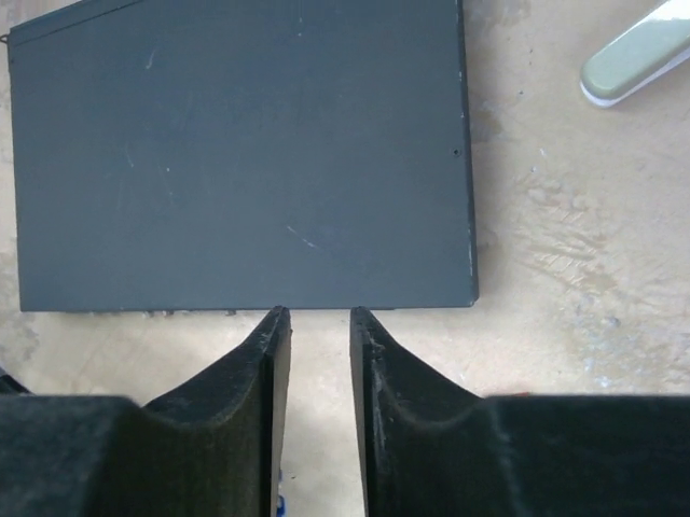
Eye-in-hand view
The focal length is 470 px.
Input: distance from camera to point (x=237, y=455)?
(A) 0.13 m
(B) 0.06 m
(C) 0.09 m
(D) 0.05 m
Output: (B) 0.06 m
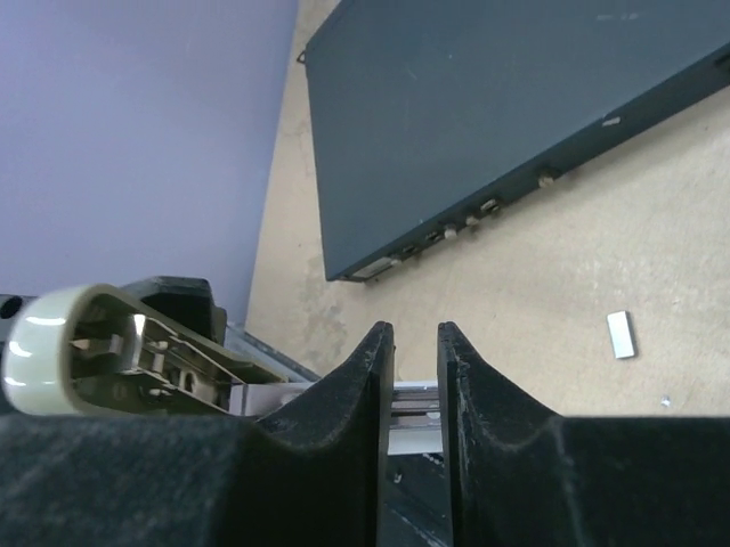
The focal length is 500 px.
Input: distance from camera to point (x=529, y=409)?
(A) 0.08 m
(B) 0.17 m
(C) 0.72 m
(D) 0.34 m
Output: (A) 0.08 m
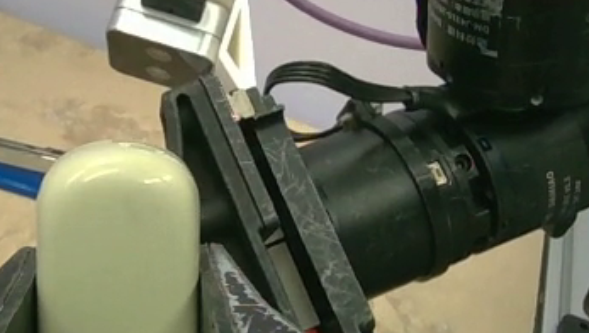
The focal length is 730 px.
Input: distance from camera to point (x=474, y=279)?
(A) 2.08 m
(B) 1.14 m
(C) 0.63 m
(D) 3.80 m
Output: (C) 0.63 m
